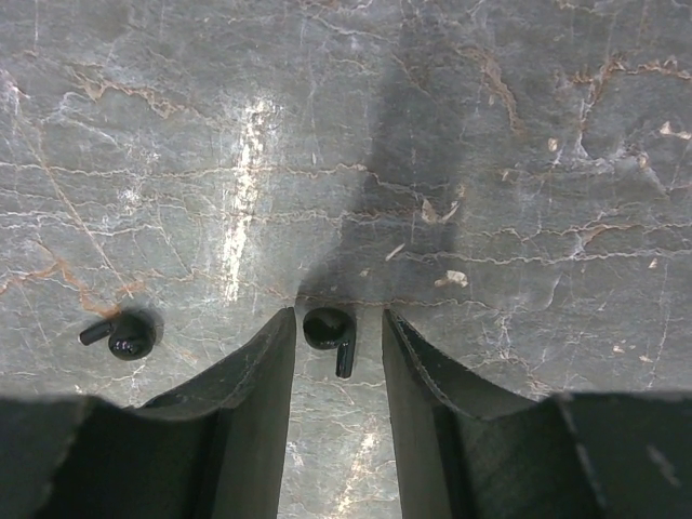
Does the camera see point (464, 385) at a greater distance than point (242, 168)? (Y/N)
N.
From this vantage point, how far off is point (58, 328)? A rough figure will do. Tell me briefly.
7 in.
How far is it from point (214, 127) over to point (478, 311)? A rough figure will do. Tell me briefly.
Estimated: 4 in.
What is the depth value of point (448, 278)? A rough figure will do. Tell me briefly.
About 6 in from the camera.
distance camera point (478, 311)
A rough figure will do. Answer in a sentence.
It's about 6 in away.
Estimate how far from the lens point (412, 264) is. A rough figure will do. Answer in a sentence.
That's 6 in.
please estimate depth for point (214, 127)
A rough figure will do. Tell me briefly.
Somewhere near 5 in.
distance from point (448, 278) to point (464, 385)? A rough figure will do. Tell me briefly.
Estimated: 3 in.
